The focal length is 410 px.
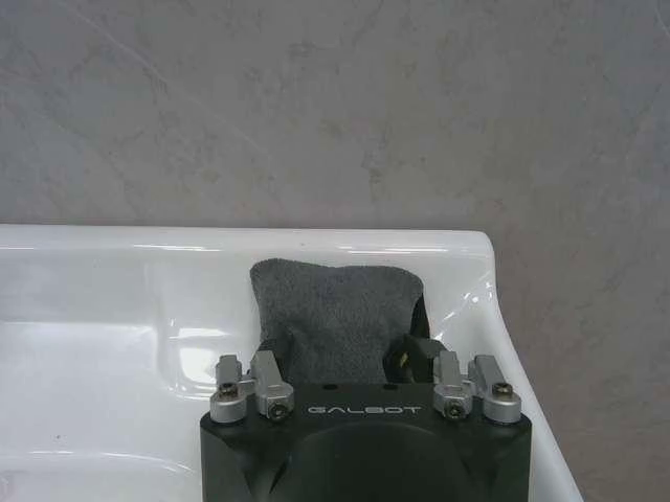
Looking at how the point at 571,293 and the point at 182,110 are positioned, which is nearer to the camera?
the point at 182,110

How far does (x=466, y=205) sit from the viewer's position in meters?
0.270

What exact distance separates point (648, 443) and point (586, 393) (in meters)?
0.160

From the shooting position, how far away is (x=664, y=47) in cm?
21.1

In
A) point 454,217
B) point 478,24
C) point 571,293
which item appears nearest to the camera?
point 478,24

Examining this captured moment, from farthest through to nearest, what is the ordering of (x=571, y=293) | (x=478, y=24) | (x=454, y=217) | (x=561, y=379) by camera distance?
(x=561, y=379)
(x=571, y=293)
(x=454, y=217)
(x=478, y=24)

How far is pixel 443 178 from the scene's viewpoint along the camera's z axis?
257 mm

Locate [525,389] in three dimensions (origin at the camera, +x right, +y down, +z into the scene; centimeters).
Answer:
(10.3, 7.1, 21.1)

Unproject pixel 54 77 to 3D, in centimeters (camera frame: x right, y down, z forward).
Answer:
(-14.4, -9.4, 21.3)

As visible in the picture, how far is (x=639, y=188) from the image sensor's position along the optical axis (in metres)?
0.265

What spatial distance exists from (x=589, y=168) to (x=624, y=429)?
372 millimetres

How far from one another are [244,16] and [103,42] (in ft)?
0.240

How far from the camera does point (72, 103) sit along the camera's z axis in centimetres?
22.1

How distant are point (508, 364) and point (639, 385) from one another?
11.57 inches

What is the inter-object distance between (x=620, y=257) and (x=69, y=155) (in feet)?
1.260

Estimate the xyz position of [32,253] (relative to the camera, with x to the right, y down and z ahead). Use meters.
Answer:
(-0.188, -0.001, 0.257)

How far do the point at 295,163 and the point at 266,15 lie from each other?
81 millimetres

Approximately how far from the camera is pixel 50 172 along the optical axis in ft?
0.810

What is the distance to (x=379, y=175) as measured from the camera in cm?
25.4

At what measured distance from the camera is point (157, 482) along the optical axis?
8.65 inches

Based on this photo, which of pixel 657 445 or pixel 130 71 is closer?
pixel 130 71

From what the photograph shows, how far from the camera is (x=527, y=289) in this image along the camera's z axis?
32.1 cm

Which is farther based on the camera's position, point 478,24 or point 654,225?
point 654,225
